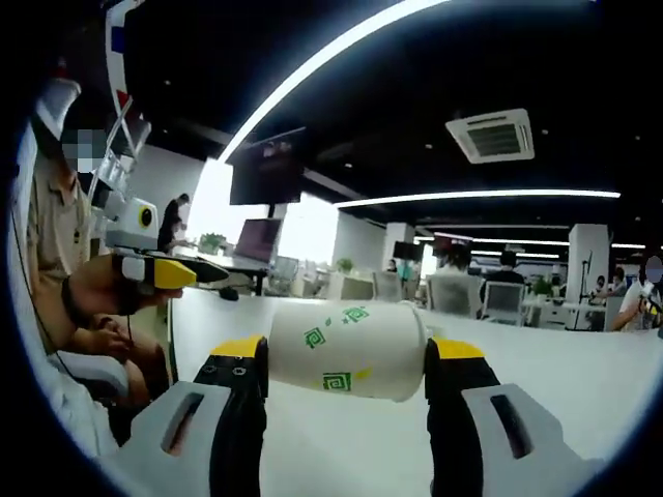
Input: depth from camera for the paper cup at (347, 350)
Output: 10 centimetres.
Input: Which has the larger distance to the camera, the point at (279, 274) or the point at (410, 186)?
Output: The point at (410, 186).
Input: how far between the point at (375, 161) and the paper cup at (347, 350)
Output: 418 centimetres.
Input: Which of these is closer to the viewer: the point at (306, 63) or the point at (166, 184)?
Output: The point at (306, 63).
Input: Please compare the point at (306, 334) and the point at (231, 187) and say which is nearer to the camera.
Output: The point at (306, 334).
Input: At what distance from the camera does the point at (375, 161) appear?
Output: 394 centimetres.
